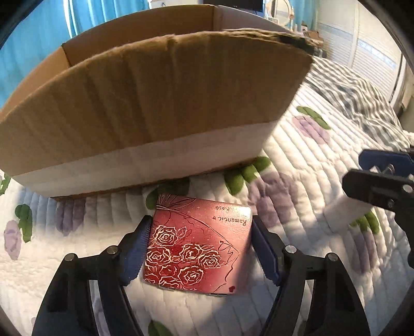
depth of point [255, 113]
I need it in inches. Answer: 2.7 in
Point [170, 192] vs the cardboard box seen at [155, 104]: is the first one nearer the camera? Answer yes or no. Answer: no
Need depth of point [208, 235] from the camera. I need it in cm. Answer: 9.7 cm
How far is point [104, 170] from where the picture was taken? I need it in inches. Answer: 3.2 in
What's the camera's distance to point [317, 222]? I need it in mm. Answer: 92 mm
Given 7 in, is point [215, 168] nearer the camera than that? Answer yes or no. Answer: yes
